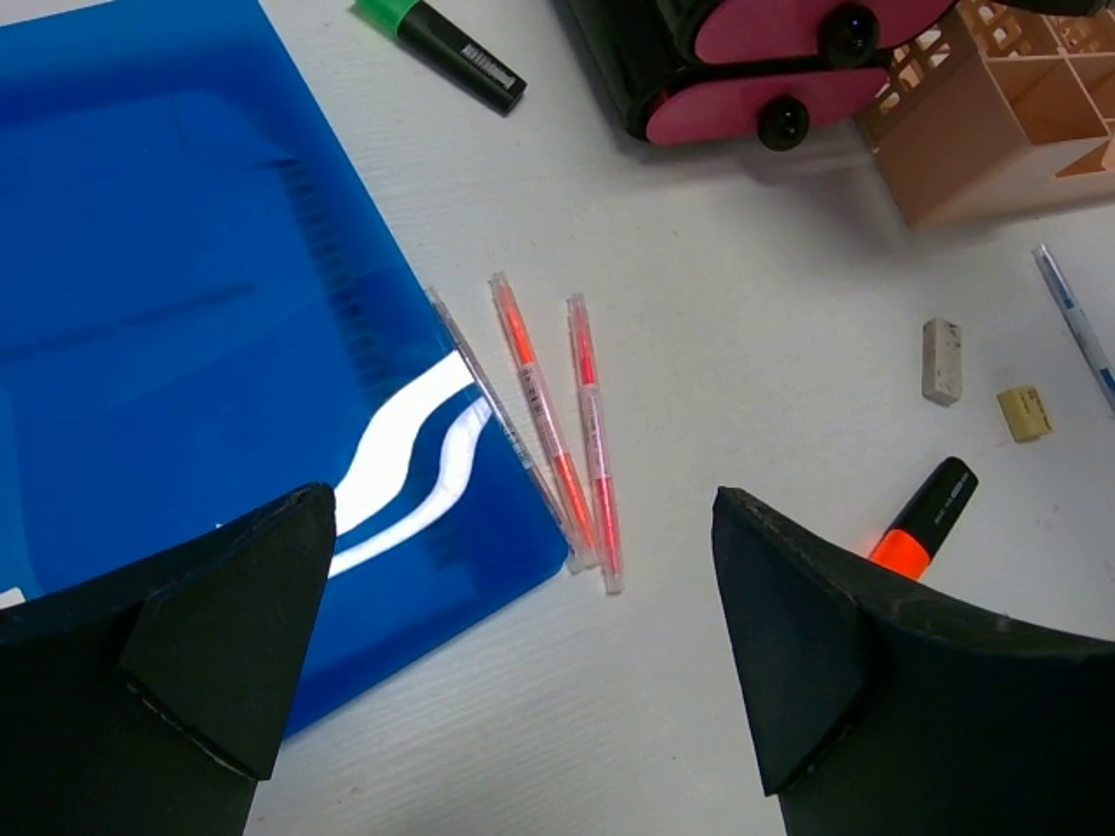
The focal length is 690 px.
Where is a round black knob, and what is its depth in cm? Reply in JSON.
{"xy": [784, 117], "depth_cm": 39.7}
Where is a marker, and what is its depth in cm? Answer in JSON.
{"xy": [908, 547], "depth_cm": 36.6}
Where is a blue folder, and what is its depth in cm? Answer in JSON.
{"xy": [222, 338], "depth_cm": 28.4}
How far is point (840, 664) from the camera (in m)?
0.083
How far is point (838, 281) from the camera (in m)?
0.433
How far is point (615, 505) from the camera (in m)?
0.336
